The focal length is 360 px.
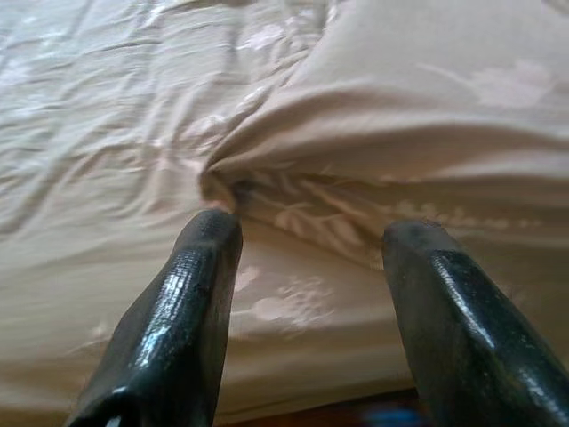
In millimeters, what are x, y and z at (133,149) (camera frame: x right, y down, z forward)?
(-201, -85, 463)

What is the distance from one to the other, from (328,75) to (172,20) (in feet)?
1.418

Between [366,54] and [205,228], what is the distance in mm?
299

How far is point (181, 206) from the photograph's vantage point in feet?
1.340

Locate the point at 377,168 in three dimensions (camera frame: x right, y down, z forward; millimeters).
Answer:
(75, -39, 297)

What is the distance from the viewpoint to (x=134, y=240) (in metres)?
0.395

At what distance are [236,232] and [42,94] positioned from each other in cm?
61.4

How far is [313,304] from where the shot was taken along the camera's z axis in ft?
1.094

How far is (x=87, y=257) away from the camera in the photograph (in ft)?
1.283

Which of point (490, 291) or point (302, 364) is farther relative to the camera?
point (302, 364)

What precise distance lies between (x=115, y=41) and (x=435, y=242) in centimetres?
68.3

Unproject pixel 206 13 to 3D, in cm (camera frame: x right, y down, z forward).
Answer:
(-13.9, -34.5, 60.6)

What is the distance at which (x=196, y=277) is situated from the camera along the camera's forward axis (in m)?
0.065

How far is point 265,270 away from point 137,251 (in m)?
0.146

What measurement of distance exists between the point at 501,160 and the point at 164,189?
34.5 cm

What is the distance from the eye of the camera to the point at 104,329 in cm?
35.0

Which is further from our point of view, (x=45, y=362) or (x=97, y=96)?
(x=97, y=96)

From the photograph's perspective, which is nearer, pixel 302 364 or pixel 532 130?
pixel 532 130

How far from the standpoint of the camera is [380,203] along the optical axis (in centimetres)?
31.6

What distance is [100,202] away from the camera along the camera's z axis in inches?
16.83

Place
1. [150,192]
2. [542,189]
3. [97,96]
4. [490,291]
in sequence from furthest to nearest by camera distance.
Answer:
[97,96], [150,192], [542,189], [490,291]

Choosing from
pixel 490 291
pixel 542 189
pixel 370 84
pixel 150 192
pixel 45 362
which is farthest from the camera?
pixel 150 192

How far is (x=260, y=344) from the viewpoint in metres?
0.331
